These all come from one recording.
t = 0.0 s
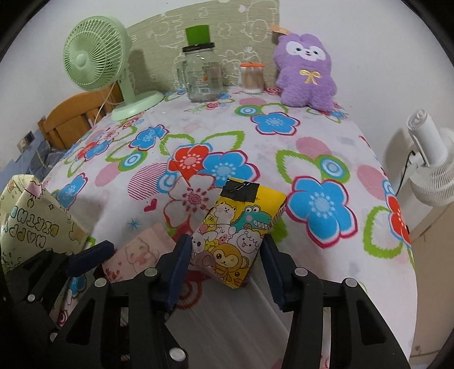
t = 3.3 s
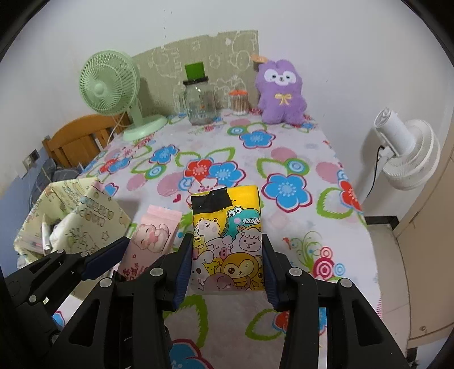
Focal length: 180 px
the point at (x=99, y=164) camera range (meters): 0.428
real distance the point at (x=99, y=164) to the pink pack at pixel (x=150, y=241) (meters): 0.456
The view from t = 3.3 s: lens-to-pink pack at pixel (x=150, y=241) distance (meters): 0.132
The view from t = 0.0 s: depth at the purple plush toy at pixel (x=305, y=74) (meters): 0.261
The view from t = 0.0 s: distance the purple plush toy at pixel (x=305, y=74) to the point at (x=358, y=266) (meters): 0.340
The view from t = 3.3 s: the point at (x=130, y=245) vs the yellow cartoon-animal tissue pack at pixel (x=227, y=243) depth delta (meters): 0.028
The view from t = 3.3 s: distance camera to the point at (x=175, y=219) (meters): 0.144
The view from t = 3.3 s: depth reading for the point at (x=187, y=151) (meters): 0.378
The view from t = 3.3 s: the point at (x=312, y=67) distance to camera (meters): 0.399
